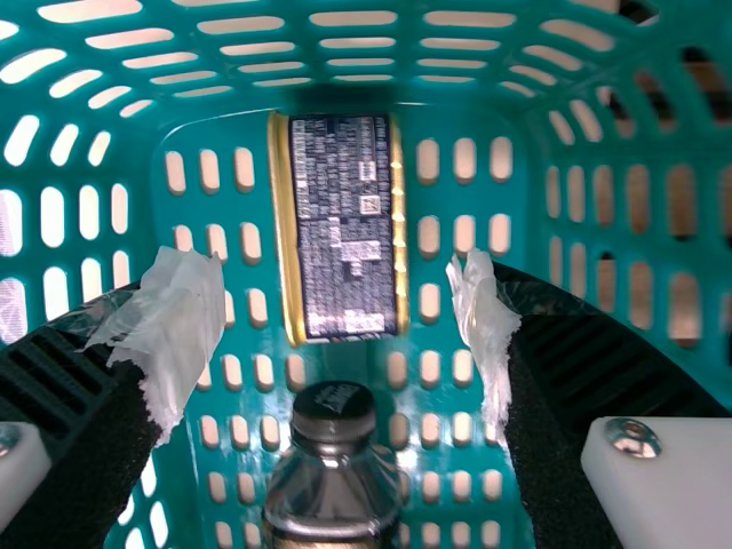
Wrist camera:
**Question:** In this image, is the small can at (336,170) narrower than 7 cm?
**Answer:** yes

**Question:** Roughly how far is the slotted teal basket at (565,125) from the small can at (336,170) in the actual scene?
**Answer:** 9.5 cm

**Question:** Need the small can at (336,170)'s length.
**Answer:** 8.9 cm

**Question:** Guess how far the small can at (336,170) is from the lens.
**Answer:** 17.1 cm

